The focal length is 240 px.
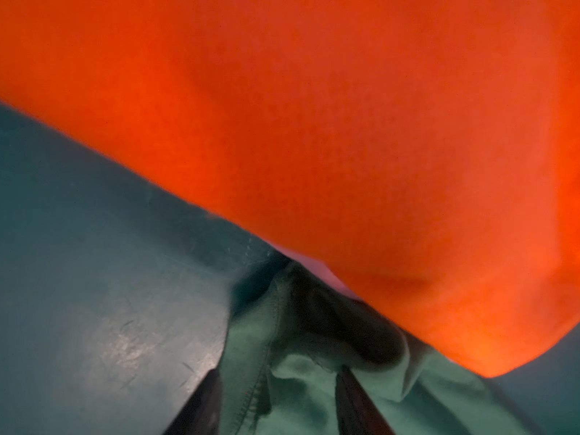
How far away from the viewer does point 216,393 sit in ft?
0.26

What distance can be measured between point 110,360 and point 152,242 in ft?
0.20

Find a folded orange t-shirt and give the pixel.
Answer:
[348, 131]

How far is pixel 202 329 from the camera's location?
12.6 cm

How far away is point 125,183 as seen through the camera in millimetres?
105

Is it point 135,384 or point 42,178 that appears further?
point 135,384

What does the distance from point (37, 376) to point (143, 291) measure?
0.06 meters

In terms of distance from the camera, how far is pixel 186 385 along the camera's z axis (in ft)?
0.43

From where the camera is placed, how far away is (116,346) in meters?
0.12

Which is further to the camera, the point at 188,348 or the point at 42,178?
the point at 188,348

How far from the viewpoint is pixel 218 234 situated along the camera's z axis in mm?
119

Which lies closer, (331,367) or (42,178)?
(42,178)

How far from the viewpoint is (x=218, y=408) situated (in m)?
0.08

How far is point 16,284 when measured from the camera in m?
0.10

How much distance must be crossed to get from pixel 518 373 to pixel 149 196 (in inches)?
11.44

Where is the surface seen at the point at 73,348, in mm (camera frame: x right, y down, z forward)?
(-105, 59, 111)

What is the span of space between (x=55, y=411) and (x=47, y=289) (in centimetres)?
6.3

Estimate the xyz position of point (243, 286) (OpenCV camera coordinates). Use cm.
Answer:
(-2.5, 3.5, 12.8)
